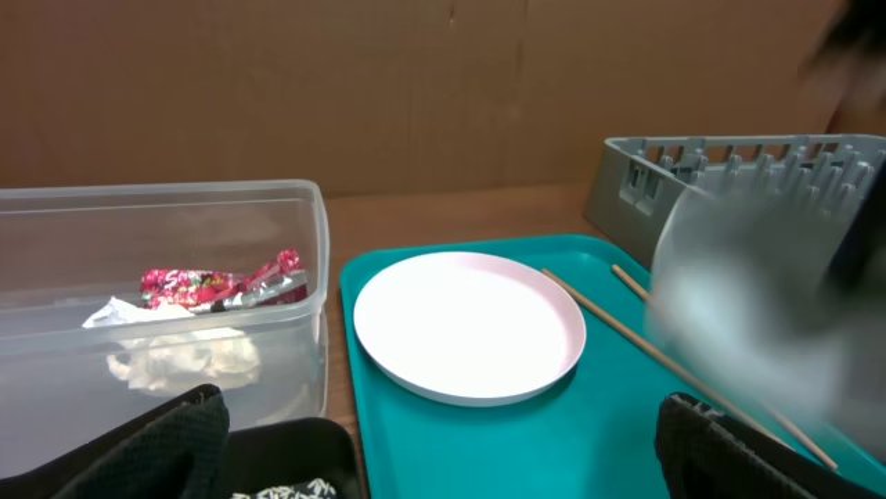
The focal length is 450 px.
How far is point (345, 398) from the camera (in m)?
0.312
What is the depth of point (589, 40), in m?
0.602
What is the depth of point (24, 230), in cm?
33.6
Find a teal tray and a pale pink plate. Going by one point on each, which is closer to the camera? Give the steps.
Teal tray: at (555, 445), depth ≈ 28.7 cm
Pale pink plate: at (468, 325), depth ≈ 37.6 cm
Compare the depths: 28.7 < 37.6
Answer: teal tray
